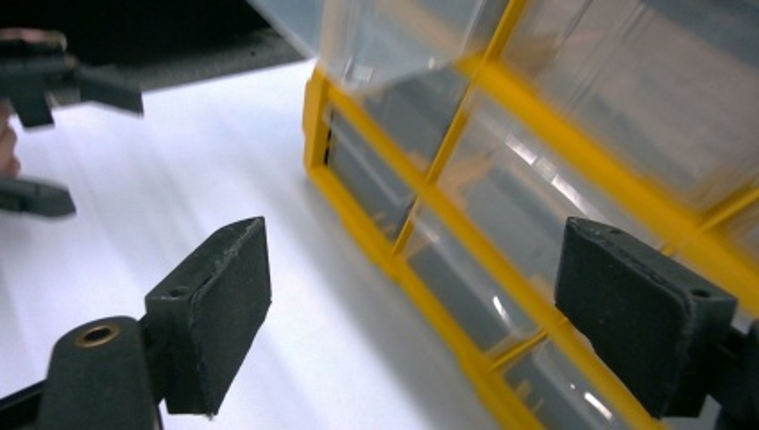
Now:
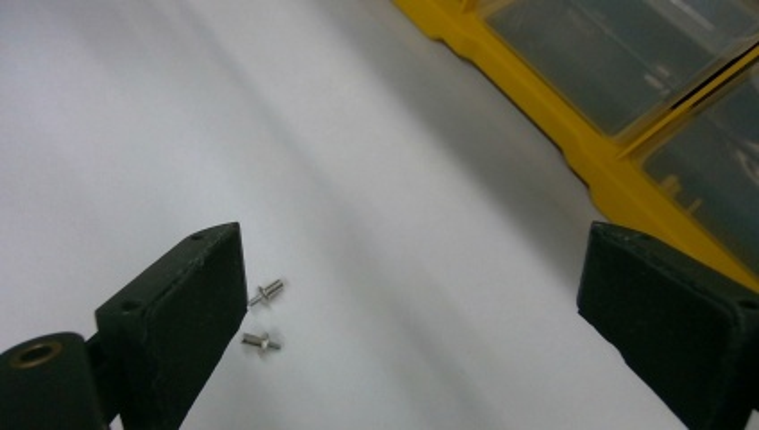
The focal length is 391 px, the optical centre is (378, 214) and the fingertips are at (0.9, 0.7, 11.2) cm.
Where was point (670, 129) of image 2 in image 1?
[514, 359]
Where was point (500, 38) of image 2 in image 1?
[415, 274]
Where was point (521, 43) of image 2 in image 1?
[427, 280]
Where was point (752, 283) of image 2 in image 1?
out of view
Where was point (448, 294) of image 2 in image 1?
out of view
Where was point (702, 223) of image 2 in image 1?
[541, 421]
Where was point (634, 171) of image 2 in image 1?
[500, 379]
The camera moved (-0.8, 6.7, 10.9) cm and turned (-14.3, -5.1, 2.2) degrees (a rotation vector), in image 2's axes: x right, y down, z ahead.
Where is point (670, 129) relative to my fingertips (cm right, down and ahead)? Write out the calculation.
In image 1: (514, 359)
Lens distortion: small
With the camera's turn undone = (514, 359) rotated by (14.3, 5.1, -2.2) degrees = (549, 253)
Disparity in y = 253 - 129 = 124 px
Pixels from centre = 253 - 214 = 39 px
Depth = (focal length × move down - pixels from centre × move ahead) / disparity = (391 × 6.7 - 39 × 10.9) / 124 = (2619.7 - 425.1) / 124 = 2194.6 / 124 = 17.7 cm
Right of the camera ≈ 13.4 cm
Down from the camera ≈ -3.9 cm
Offset = (right, down, depth) - fingertips = (13.4, -3.9, 17.7) - (0.9, 0.7, 11.2) = (12.5, -4.6, 6.5) cm
Between the fingers? no
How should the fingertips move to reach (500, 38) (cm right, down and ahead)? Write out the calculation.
In image 1: (415, 274)
Lens distortion: small
With the camera's turn undone = (415, 274) rotated by (14.3, 5.1, -2.2) degrees = (451, 174)
Disparity in y = 174 - 38 = 136 px
Pixels from centre = 174 - 214 = -40 px
Depth = (focal length × move down - pixels from centre × move ahead) / disparity = (391 × 6.7 - (-40) × 10.9) / 136 = (2619.7 - (-436)) / 136 = 3055.7 / 136 = 22.5 cm
Right of the camera = (x - centre x) × depth / focal length = (500 - 378) × 22.5 / 391 = 7.0 cm
Down from the camera = (y - centre y) × depth / focal length = (38 - 214) × 22.5 / 391 = -10.1 cm
Offset = (right, down, depth) - fingertips = (7.0, -10.1, 22.5) - (0.9, 0.7, 11.2) = (6.1, -10.8, 11.3) cm
Between the fingers? no
